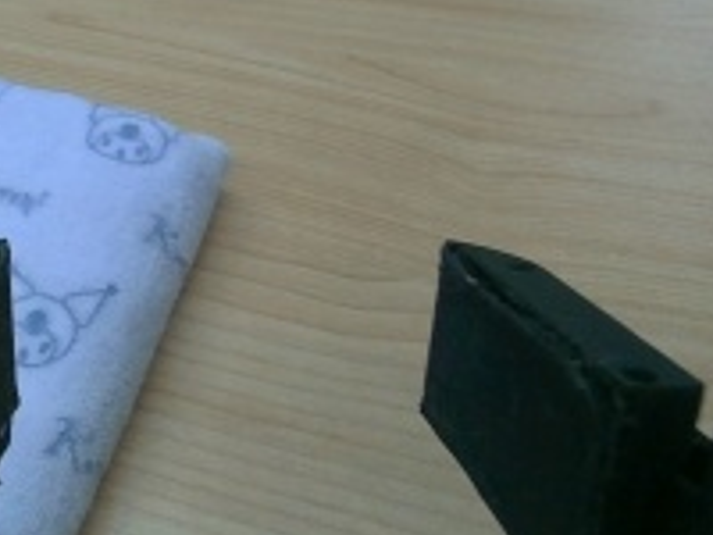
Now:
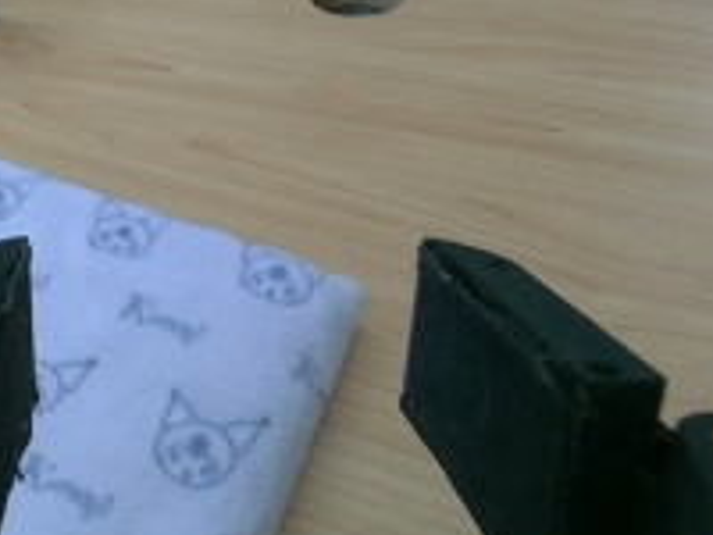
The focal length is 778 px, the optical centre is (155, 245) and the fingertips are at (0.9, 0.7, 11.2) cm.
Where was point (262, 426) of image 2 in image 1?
[108, 294]
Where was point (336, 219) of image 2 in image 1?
[205, 84]
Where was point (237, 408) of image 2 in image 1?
[79, 277]
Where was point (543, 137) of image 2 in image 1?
out of view
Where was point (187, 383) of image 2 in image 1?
[25, 255]
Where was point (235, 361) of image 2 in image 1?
[80, 228]
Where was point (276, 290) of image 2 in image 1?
[127, 150]
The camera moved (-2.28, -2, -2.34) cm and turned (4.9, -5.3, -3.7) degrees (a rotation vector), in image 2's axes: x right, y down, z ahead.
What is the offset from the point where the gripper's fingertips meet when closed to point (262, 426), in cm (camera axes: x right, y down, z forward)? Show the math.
Match in image 1: (108, 294)
Lens distortion: small
Without the rotation = (108, 294) rotated by (-4.9, 5.3, 3.7) degrees = (175, 360)
Shift in x = 175 - 262 = -87 px
Pixels from centre = 175 - 155 = 20 px
Depth = (focal length * move right - pixels from centre * move ahead) / shift = (778 * (-2.28) - 20 * (-2.34)) / (-87) = (-1773.84 - (-46.8)) / (-87) = -1727.04 / (-87) = 19.9 cm
Right of the camera = (x - centre x) * depth / focal length = (262 - 155) * 19.9 / 778 = 2.7 cm
Down from the camera = (y - centre y) * depth / focal length = (426 - 245) * 19.9 / 778 = 4.6 cm
Offset = (right, down, depth) - fingertips = (2.7, 4.6, 19.9) - (0.9, 0.7, 11.2) = (1.8, 3.9, 8.7) cm
If I closed now, would that point be between the fingertips? no
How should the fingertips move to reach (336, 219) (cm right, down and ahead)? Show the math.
Match in image 1: (205, 84)
Lens distortion: small
Without the rotation = (205, 84) rotated by (-4.9, 5.3, 3.7) degrees = (285, 157)
Shift in y = 157 - 219 = -62 px
Pixels from centre = 157 - 245 = -88 px
Depth = (focal length * move down - pixels from centre * move ahead) / shift = (778 * (-2) - (-88) * (-2.34)) / (-62) = (-1556 - 205.92) / (-62) = -1761.92 / (-62) = 28.4 cm
Right of the camera = (x - centre x) * depth / focal length = (336 - 155) * 28.4 / 778 = 6.6 cm
Down from the camera = (y - centre y) * depth / focal length = (219 - 245) * 28.4 / 778 = -0.9 cm
Offset = (right, down, depth) - fingertips = (6.6, -0.9, 28.4) - (0.9, 0.7, 11.2) = (5.7, -1.6, 17.2) cm
If I closed now, would that point be between the fingertips? no
